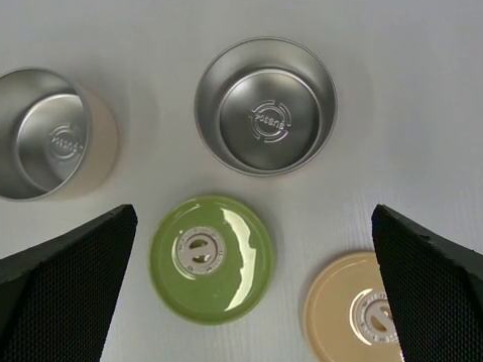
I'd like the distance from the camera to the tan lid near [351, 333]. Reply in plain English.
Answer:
The tan lid near [351, 333] lies at roughly 342 mm from the camera.
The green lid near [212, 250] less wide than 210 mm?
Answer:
yes
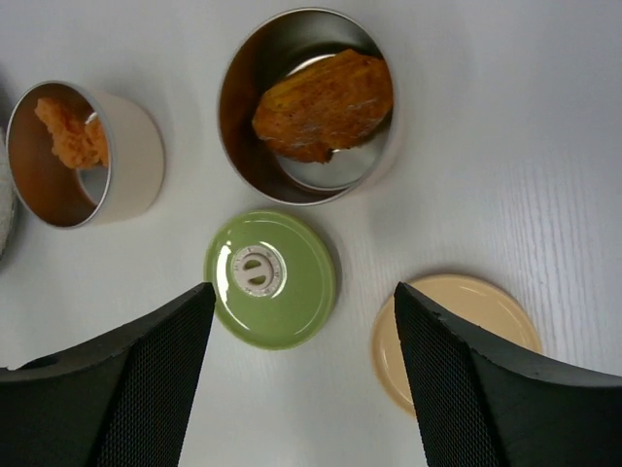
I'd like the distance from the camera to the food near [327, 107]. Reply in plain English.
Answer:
The food near [327, 107] lies at roughly 230 mm from the camera.
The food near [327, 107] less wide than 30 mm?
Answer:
no
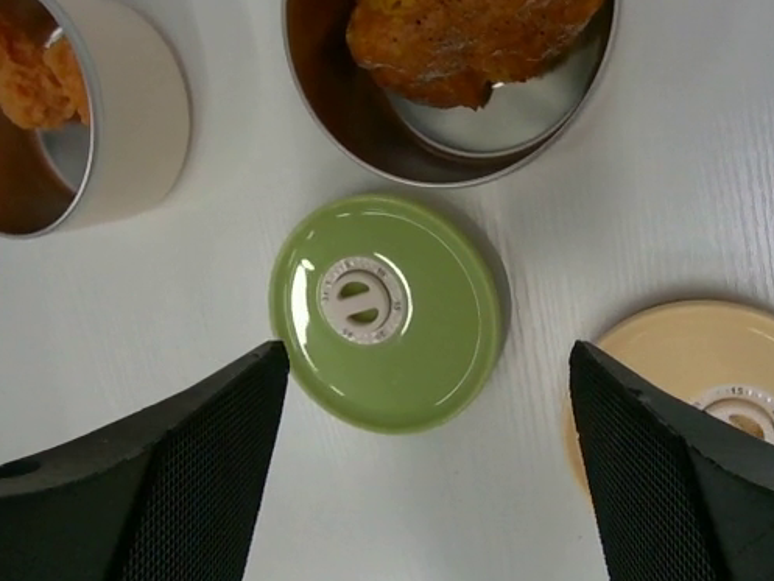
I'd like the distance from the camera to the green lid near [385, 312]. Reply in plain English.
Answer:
The green lid near [385, 312] lies at roughly 287 mm from the camera.
